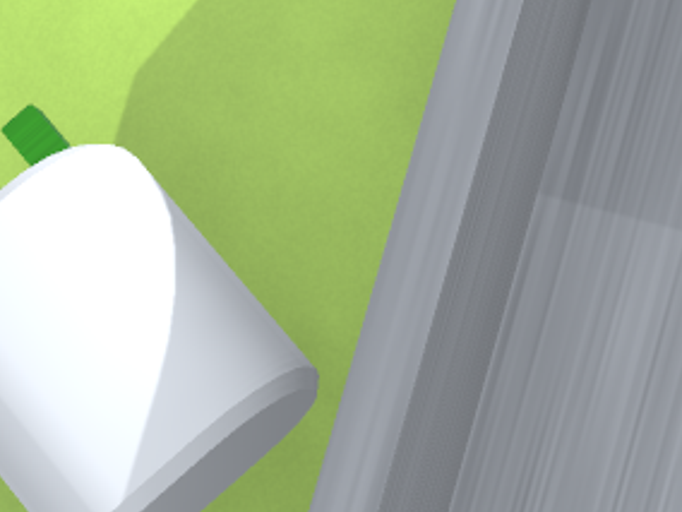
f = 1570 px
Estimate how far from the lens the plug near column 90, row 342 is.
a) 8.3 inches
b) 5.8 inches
a) 8.3 inches
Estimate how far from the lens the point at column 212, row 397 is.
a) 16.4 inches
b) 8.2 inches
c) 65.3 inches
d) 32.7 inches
b) 8.2 inches
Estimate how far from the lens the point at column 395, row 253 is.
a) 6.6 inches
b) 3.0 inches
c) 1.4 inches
a) 6.6 inches
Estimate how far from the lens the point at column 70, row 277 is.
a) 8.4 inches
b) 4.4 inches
a) 8.4 inches
